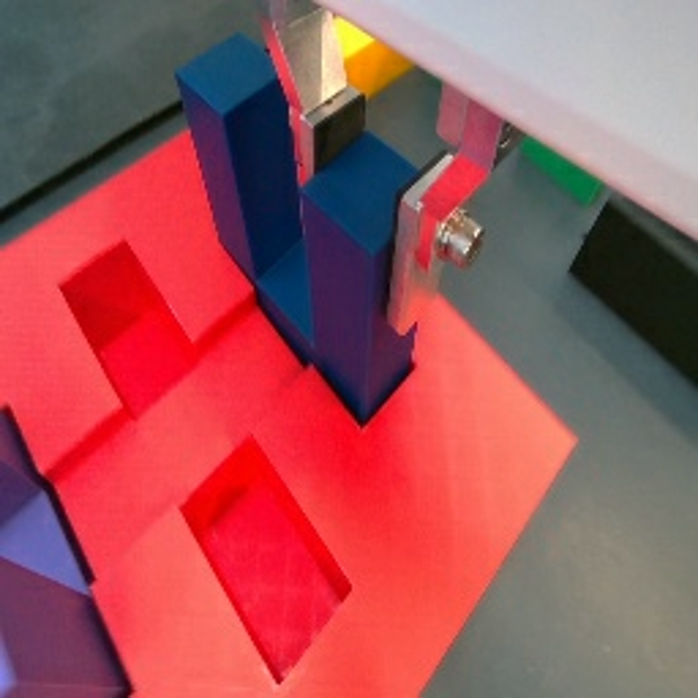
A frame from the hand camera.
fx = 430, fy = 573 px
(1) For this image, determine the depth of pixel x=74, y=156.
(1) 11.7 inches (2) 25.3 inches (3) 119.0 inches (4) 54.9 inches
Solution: 1
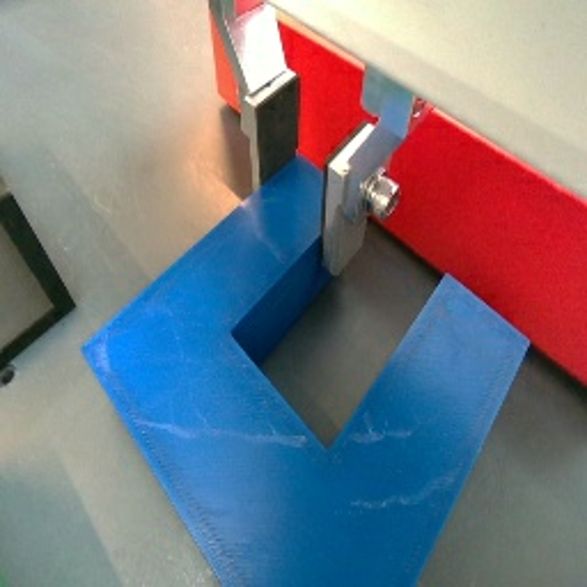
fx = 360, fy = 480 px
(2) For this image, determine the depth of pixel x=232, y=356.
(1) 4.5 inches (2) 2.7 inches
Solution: 1
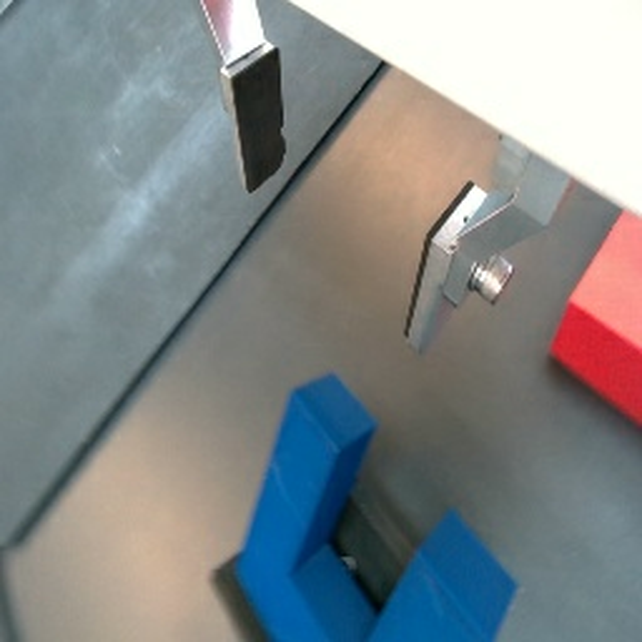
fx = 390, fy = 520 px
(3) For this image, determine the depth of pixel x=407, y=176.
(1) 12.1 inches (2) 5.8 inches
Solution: 1
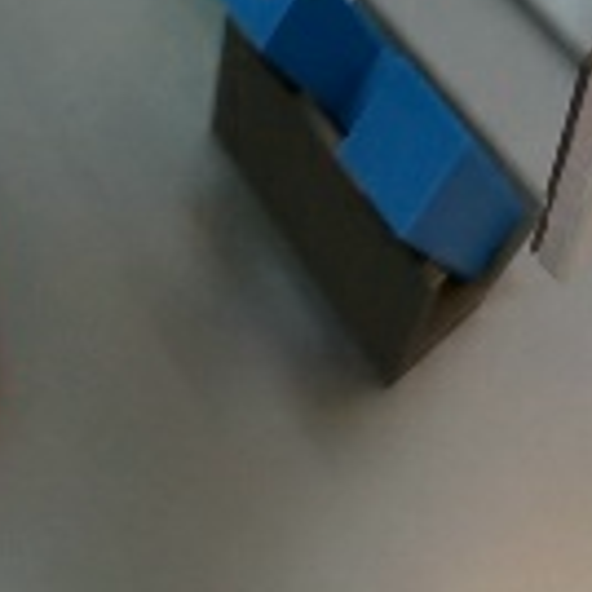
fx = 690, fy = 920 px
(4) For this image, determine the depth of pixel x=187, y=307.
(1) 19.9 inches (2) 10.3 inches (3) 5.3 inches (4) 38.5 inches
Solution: 2
